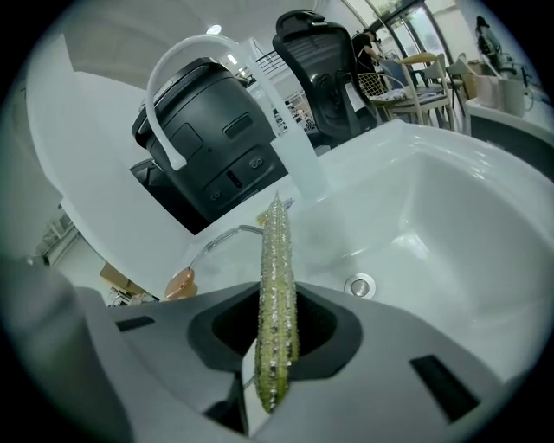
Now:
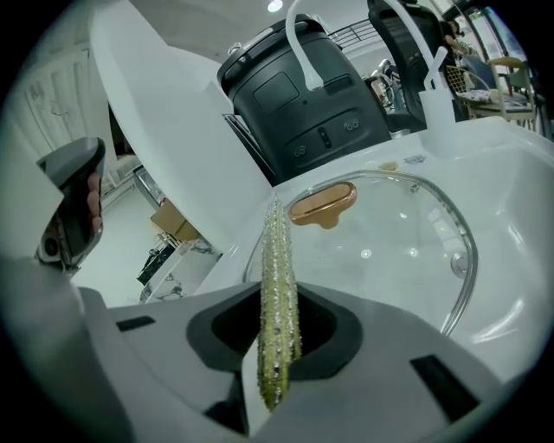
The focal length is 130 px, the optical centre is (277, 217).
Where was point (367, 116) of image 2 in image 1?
[268, 151]
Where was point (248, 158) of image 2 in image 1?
[165, 215]
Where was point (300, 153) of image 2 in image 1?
[216, 196]
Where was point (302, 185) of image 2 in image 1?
[208, 237]
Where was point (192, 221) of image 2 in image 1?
[135, 281]
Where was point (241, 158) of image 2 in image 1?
[159, 217]
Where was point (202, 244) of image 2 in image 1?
[148, 297]
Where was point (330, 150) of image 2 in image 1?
[241, 189]
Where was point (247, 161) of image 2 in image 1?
[165, 218]
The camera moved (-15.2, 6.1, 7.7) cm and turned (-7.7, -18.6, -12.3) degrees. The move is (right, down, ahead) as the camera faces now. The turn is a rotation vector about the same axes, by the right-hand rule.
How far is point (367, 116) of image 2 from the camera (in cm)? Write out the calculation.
Match in image 1: (268, 151)
Lens distortion: too large to triangulate
Depth by eye ≈ 36.6 cm
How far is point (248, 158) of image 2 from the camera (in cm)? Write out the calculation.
Match in image 1: (165, 215)
Lens distortion: too large to triangulate
Depth by eye ≈ 42.4 cm
